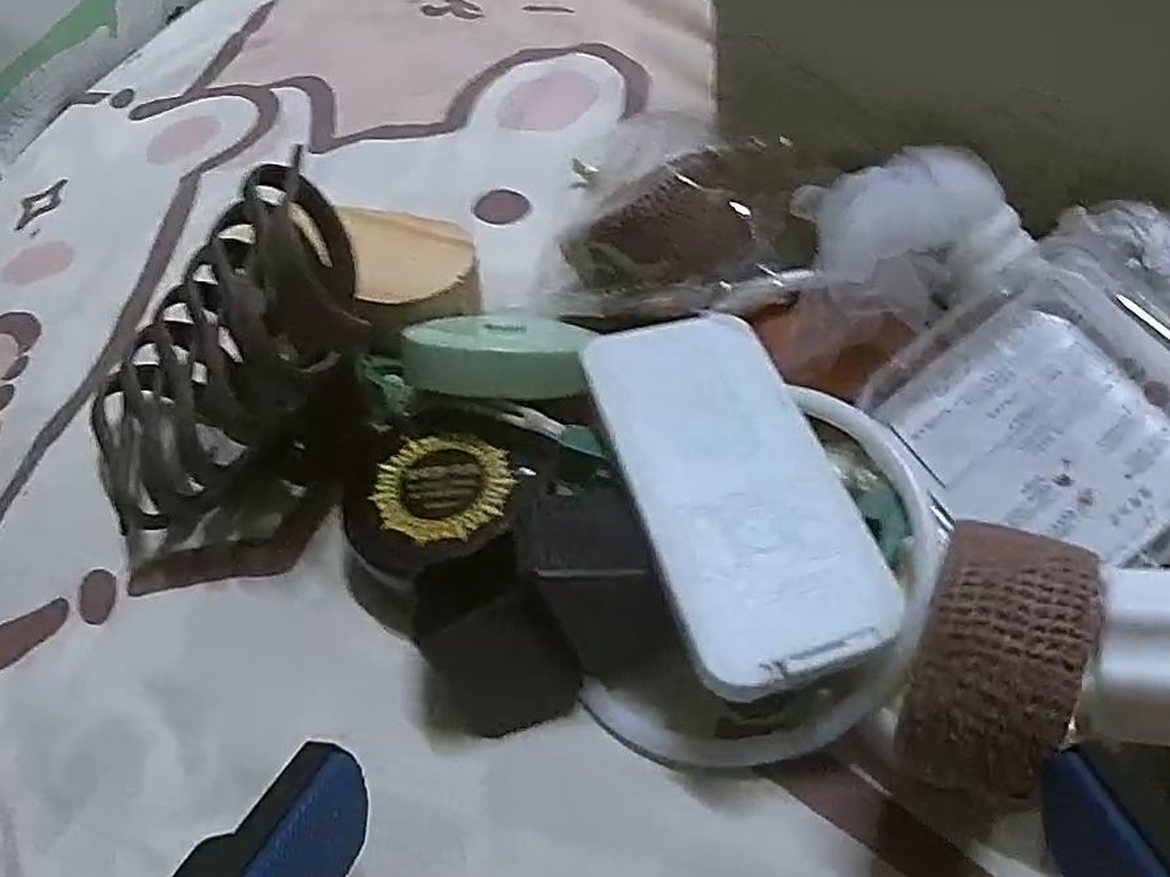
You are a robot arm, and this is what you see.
Prompt: Should someone behind the camera, looking the same way, grab the white case at (780,588) with their right or left hand if they want to reach across their body?
Response: left

Prompt: If this photo were mirrored left to right, would the brown bandage roll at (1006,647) end up on the left half?
Response: yes

